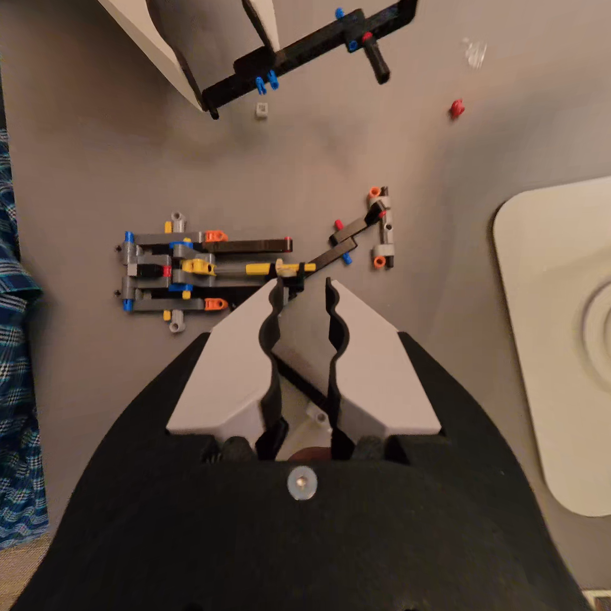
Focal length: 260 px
* **the spot at pixel (42, 404) z distance from camera:** 189 millimetres
* **the spot at pixel (206, 389) or the spot at pixel (574, 48) nearer camera:** the spot at pixel (206, 389)
* **camera range to the spot at pixel (77, 238):** 195 millimetres
* **viewer distance to the spot at pixel (351, 217):** 191 millimetres
* **range to the spot at pixel (62, 372):** 190 millimetres
* **point-to-point distance the spot at pixel (62, 372)–the spot at pixel (42, 404):** 27 millimetres
